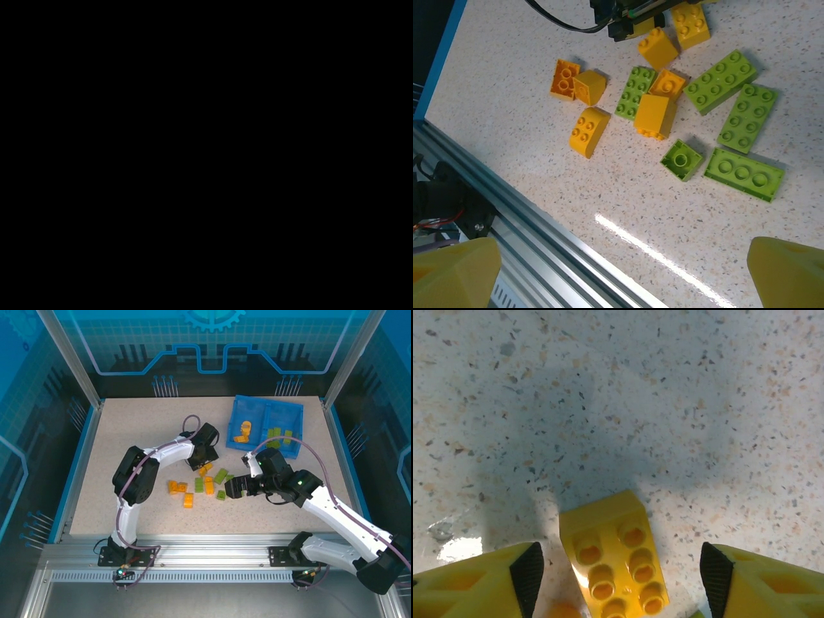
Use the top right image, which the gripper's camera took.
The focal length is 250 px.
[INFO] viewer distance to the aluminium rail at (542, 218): 0.363 m.
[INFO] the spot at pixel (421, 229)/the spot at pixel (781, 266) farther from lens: The spot at pixel (421, 229).
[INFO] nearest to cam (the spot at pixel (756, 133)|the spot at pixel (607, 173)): The spot at pixel (756, 133).
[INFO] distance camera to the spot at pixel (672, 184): 0.277 m.
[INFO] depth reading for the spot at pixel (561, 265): 0.334 m.
